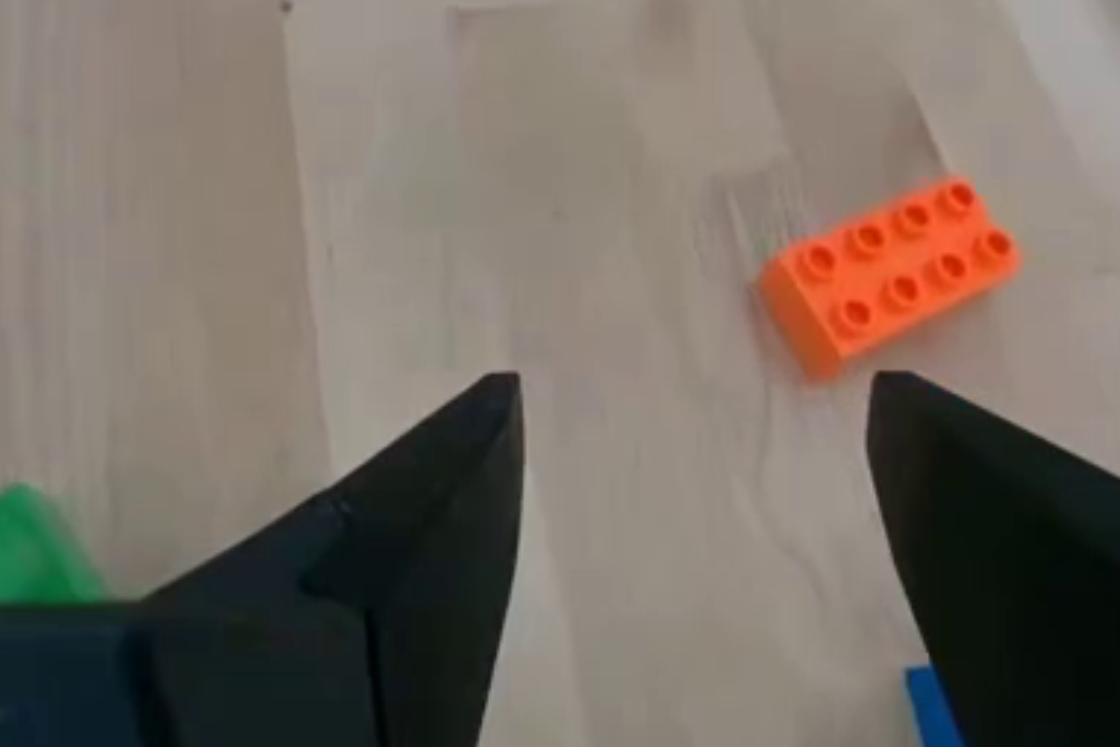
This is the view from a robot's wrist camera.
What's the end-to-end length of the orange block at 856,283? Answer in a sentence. The estimate for the length of the orange block at 856,283 is 6.5 centimeters.
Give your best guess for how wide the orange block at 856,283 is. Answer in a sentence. Side to side, the width of the orange block at 856,283 is about 3.0 centimeters.
